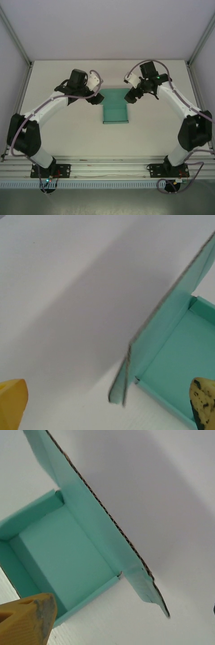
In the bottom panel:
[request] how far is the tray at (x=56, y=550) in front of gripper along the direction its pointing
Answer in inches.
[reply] 6.1 in more.
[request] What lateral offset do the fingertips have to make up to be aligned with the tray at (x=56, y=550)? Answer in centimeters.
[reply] 11.6 cm to the left, roughly.
